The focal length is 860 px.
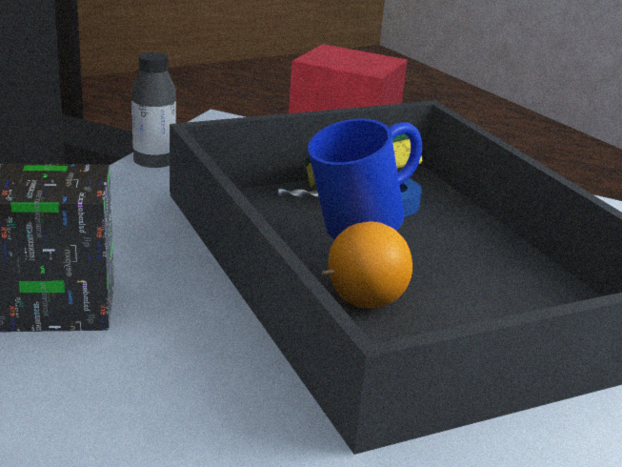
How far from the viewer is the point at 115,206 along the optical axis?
0.82 metres

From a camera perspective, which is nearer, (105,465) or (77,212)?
(105,465)

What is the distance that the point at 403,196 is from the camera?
839mm

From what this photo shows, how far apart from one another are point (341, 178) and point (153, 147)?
29.8 cm

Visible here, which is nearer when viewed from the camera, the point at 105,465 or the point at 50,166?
the point at 105,465

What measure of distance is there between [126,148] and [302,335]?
163.5 cm

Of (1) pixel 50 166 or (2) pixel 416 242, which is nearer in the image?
(1) pixel 50 166

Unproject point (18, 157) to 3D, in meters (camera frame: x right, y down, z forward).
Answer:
(-0.392, -0.102, 1.144)

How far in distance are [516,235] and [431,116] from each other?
0.18 meters

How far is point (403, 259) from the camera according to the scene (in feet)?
2.16

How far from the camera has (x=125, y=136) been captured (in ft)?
7.22

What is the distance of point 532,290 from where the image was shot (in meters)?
0.73

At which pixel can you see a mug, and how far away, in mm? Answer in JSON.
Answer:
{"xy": [363, 178], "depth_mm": 675}

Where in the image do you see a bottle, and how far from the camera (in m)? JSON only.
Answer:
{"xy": [152, 111], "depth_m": 0.883}

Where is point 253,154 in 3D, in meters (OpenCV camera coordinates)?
(-0.057, -0.079, 0.863)

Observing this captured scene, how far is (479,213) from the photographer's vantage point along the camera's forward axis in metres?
0.86

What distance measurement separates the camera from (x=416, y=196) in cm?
84.4

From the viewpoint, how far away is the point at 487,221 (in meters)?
0.85

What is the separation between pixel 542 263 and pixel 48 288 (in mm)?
431
